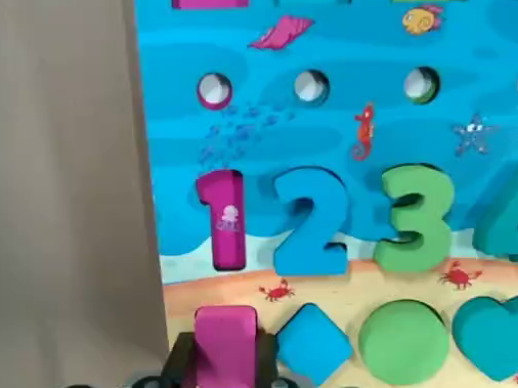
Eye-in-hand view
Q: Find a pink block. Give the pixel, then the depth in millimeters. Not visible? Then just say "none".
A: x=224, y=347, 145 millimetres
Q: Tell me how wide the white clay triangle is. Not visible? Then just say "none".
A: none
